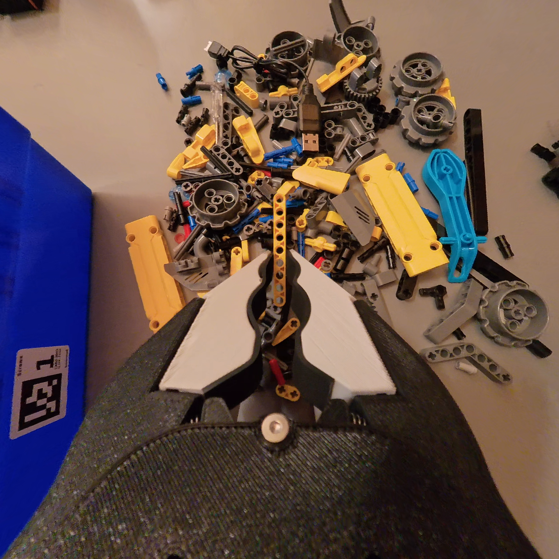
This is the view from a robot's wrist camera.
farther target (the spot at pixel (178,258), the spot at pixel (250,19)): the spot at pixel (250,19)
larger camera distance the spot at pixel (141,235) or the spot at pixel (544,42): the spot at pixel (544,42)
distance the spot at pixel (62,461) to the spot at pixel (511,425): 10.3 inches
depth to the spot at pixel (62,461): 5.1 inches
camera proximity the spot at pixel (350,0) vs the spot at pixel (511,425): the spot at pixel (511,425)
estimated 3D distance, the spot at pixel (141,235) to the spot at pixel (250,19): 8.8 inches
